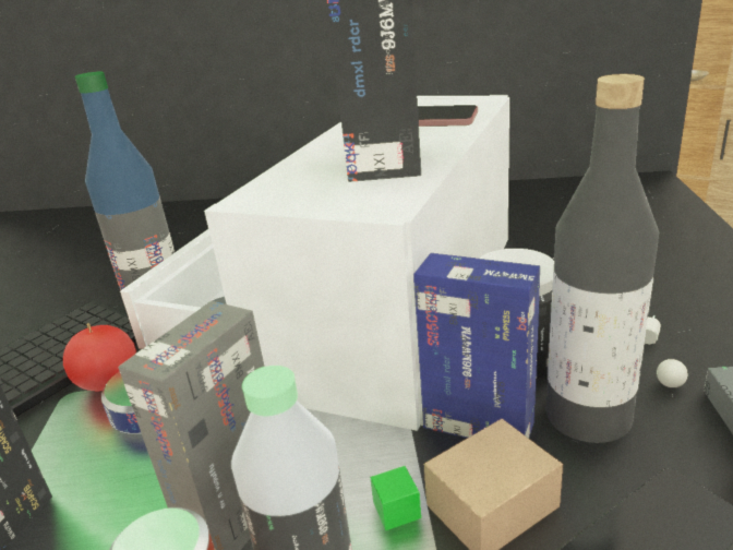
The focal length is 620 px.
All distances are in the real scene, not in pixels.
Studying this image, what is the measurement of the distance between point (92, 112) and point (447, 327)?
469 mm

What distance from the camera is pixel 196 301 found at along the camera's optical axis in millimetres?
765

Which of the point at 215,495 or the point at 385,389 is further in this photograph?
the point at 385,389

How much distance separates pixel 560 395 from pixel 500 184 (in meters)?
0.352

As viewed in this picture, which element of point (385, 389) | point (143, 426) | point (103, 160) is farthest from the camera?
point (103, 160)

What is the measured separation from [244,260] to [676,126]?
84.7 cm

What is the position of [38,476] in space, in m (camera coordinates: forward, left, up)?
(0.525, 0.277, -0.170)

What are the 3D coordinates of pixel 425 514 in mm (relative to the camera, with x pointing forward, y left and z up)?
(486, -47, -189)

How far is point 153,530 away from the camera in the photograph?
33.1 cm

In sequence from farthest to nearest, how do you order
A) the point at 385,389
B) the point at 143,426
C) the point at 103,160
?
the point at 103,160 > the point at 385,389 > the point at 143,426

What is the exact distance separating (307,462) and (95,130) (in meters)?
0.510

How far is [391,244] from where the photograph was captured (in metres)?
0.486

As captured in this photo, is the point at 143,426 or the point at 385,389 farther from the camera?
the point at 385,389

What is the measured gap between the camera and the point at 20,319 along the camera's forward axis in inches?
32.81

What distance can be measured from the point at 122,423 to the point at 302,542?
295mm

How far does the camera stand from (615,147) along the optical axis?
0.436 m

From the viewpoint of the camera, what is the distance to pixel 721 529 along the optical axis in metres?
0.439

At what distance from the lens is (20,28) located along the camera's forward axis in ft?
3.481

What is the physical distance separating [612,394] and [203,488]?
331mm

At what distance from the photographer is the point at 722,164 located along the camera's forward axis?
2058 millimetres

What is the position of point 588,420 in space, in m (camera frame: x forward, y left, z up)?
(0.526, -0.190, -0.125)

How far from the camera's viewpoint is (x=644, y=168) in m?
1.091
